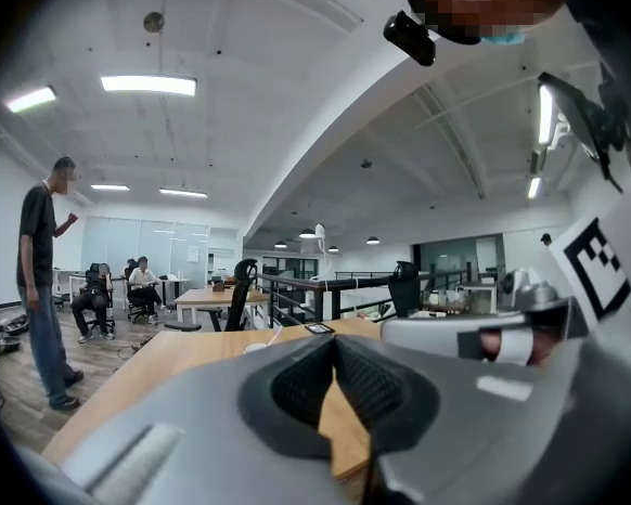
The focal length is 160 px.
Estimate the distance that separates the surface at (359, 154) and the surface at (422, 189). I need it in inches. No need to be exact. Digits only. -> 91
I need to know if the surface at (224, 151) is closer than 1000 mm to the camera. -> Nope.
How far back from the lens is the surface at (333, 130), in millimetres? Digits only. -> 1053
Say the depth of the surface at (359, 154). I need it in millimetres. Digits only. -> 2886
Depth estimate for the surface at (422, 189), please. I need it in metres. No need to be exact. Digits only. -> 3.85
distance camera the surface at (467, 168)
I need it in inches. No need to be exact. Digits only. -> 99
